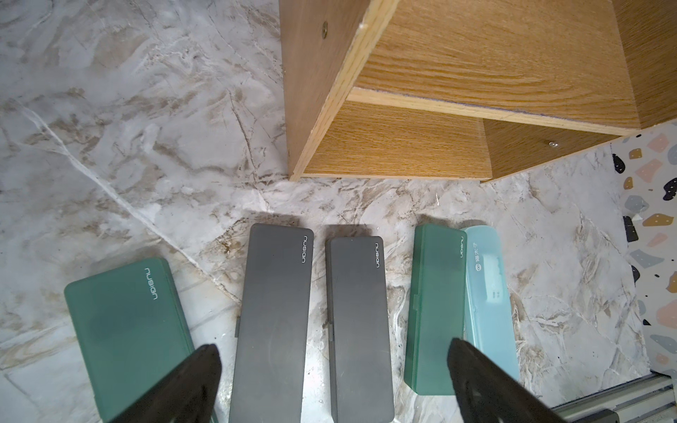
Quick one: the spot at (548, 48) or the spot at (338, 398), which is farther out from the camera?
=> spot at (338, 398)
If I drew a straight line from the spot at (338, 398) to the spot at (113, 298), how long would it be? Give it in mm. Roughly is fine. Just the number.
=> 229
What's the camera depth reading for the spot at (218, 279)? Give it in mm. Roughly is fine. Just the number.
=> 253
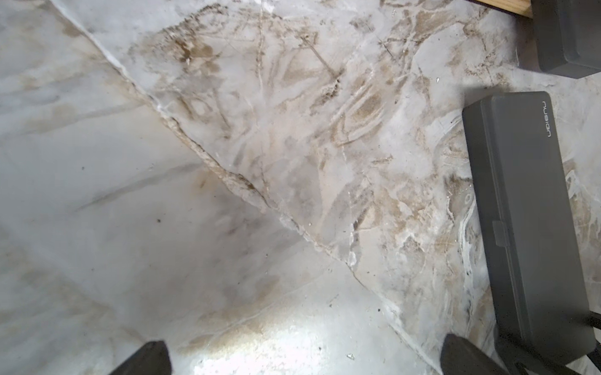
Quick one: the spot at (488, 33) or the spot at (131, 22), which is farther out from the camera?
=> spot at (488, 33)
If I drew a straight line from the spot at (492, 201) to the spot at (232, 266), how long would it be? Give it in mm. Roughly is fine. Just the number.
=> 190
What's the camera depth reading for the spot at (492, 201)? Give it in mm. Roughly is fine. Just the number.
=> 209
